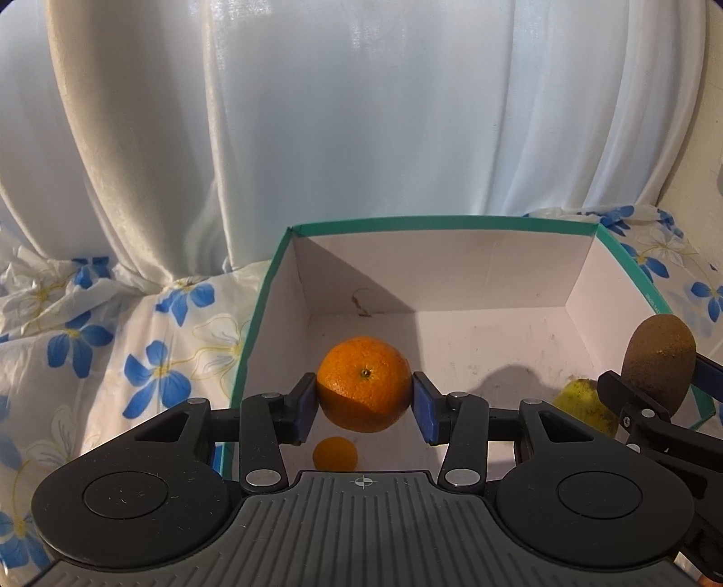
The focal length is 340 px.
Q: How much farther away does pixel (471, 189) sit than pixel (248, 359)?
A: roughly 8.0 in
Q: Along the optical axis, what's the offset from pixel (351, 480) to pixel (264, 128)?
A: roughly 8.2 in
Q: Please tell me the depth of pixel (237, 303) as seen from the camera.
A: roughly 13.4 in
Q: depth of pixel (113, 103)
A: roughly 8.2 in
Q: What distance separates pixel (510, 304) from the camera?
A: roughly 12.7 in
Q: Taking depth into account, what's the distance between pixel (471, 189) and pixel (351, 480)?
A: roughly 15.3 in
